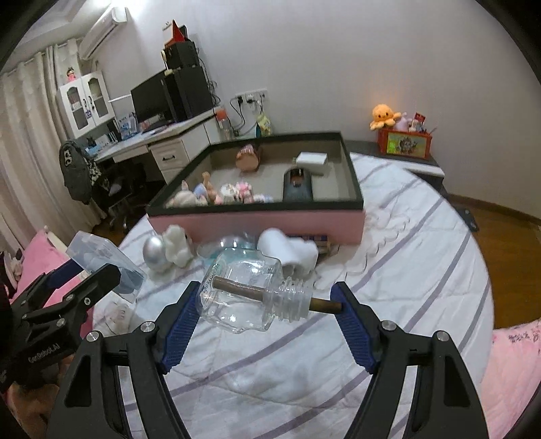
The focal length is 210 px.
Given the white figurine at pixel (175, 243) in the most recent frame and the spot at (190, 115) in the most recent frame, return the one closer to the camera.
the white figurine at pixel (175, 243) in the most recent frame
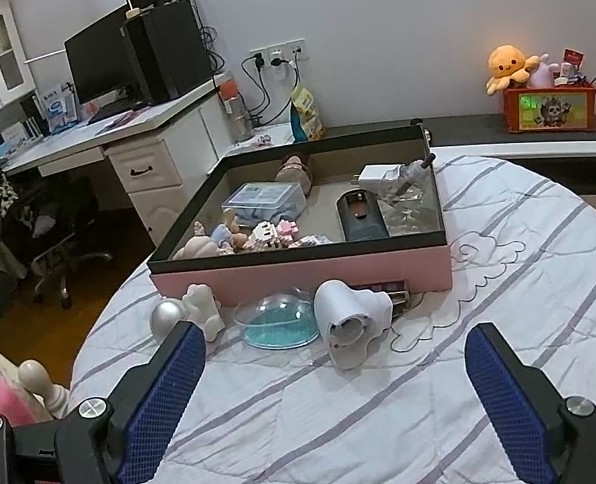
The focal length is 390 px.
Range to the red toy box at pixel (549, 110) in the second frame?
approx. 105 centimeters
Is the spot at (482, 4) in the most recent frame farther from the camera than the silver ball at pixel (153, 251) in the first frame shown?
yes
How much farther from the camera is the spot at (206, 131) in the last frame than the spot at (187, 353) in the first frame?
130 centimeters
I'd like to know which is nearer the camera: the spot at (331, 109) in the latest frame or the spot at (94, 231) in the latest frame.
the spot at (331, 109) in the latest frame
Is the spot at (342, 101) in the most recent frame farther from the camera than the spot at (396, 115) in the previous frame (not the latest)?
yes
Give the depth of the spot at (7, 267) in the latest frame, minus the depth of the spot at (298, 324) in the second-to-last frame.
193 centimeters
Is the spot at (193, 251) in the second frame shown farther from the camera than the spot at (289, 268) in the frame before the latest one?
yes
